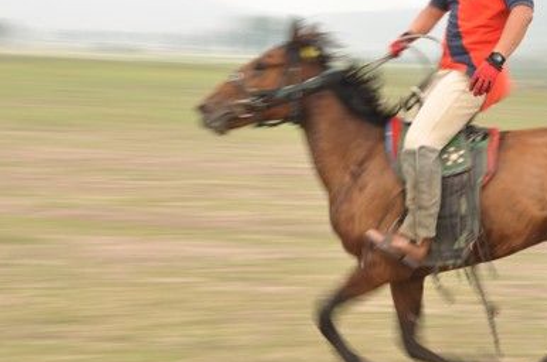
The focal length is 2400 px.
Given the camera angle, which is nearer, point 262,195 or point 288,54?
point 288,54

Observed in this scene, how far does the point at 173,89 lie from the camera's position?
6391 cm

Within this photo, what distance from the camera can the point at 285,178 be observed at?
31.4m

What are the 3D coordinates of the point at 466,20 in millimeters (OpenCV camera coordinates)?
(1010, -840, 12496)

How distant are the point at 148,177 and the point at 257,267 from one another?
10.6 meters

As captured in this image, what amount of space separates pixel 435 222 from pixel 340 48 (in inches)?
61.1

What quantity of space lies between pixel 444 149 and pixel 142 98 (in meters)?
44.0

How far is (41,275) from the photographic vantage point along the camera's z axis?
62.7ft

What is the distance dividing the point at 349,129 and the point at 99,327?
3654 mm

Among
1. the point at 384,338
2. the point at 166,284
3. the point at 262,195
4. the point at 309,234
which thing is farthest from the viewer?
the point at 262,195

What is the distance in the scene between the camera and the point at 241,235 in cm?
2310

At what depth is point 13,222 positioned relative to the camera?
23550 millimetres

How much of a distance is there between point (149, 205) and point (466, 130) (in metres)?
14.1

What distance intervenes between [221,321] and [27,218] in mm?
7951

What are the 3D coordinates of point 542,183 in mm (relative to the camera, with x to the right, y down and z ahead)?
(1371, 11, 12229)

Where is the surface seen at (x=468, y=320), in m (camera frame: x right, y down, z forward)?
(1.38, 0.99, 17.01)

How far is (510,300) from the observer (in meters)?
18.3

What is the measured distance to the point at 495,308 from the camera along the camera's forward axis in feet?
43.1

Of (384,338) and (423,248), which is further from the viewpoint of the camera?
(384,338)

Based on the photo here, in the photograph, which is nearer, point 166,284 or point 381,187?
point 381,187

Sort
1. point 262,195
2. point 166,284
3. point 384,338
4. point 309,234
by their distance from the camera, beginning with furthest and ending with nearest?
point 262,195 → point 309,234 → point 166,284 → point 384,338

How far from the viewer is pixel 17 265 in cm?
1974

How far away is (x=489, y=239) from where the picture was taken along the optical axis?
40.6ft
